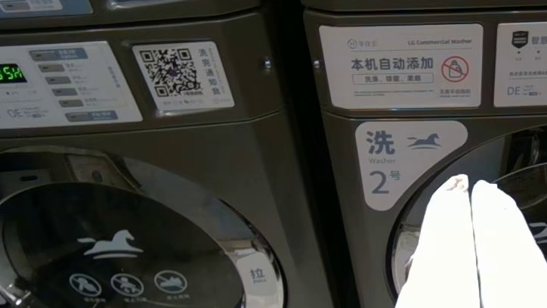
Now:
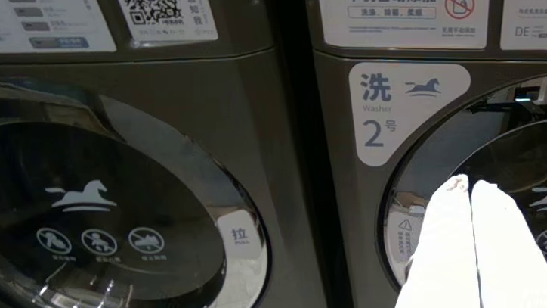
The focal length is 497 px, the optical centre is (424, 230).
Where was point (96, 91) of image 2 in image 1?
[121, 154]
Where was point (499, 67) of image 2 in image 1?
[493, 122]
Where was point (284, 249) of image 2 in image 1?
[298, 281]
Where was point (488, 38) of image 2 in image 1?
[482, 97]
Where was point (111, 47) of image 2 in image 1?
[138, 117]
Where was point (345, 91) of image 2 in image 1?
[352, 147]
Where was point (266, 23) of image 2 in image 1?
[277, 89]
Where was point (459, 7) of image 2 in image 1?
[455, 72]
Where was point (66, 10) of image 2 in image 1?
[98, 88]
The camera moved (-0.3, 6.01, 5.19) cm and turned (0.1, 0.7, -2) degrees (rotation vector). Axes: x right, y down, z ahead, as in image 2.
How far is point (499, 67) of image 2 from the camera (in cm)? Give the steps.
Match in image 1: (493, 122)
Lens distortion: small
With the camera's turn undone = (493, 122) rotated by (-0.1, -0.7, 2) degrees = (490, 125)
Disparity in y = 125 - 67 = 58 px
Pixels from centre = 125 - 230 = -105 px
Depth = (focal length * move down - pixels from centre * move ahead) / disparity = (497 * 6.01 - (-105) * 5.19) / 58 = (2986.97 - (-544.95)) / 58 = 3531.92 / 58 = 60.9 cm
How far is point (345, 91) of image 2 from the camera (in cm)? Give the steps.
Match in image 1: (352, 147)
Lens distortion: small
With the camera's turn undone = (352, 147) rotated by (-0.1, -0.7, 2) degrees = (349, 145)
Disparity in y = 145 - 91 = 54 px
Pixels from centre = 145 - 230 = -85 px
Depth = (focal length * move down - pixels from centre * move ahead) / disparity = (497 * 6.01 - (-85) * 5.19) / 54 = (2986.97 - (-441.15)) / 54 = 3428.12 / 54 = 63.5 cm
